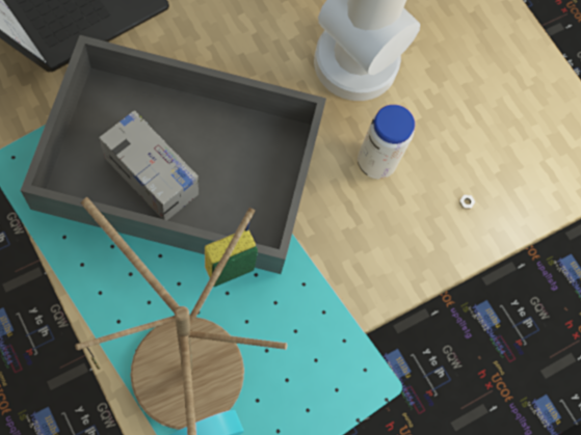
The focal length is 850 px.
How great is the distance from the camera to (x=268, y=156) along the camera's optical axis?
4.271 ft

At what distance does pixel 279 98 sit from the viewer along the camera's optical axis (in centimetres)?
127.4

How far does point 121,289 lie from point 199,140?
0.849 ft

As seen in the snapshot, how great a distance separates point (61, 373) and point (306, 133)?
3.161ft

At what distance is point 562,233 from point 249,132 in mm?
1167

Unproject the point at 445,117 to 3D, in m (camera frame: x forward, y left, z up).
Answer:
(1.359, -0.246, 0.159)

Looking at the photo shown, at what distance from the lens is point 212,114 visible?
1.317 m

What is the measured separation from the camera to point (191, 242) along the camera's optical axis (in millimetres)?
1201

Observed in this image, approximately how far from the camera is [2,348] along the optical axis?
6.393 feet

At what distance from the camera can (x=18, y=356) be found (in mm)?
1945

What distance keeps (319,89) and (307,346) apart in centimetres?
41.4

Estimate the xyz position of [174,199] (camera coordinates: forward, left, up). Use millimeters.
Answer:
(1201, 165, 25)

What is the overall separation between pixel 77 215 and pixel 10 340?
0.870 metres

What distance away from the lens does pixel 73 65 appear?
48.93 inches

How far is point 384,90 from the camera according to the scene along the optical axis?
1.351 m

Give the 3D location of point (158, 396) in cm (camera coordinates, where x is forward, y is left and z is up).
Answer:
(115.1, 18.0, -24.3)

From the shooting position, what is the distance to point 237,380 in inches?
46.02
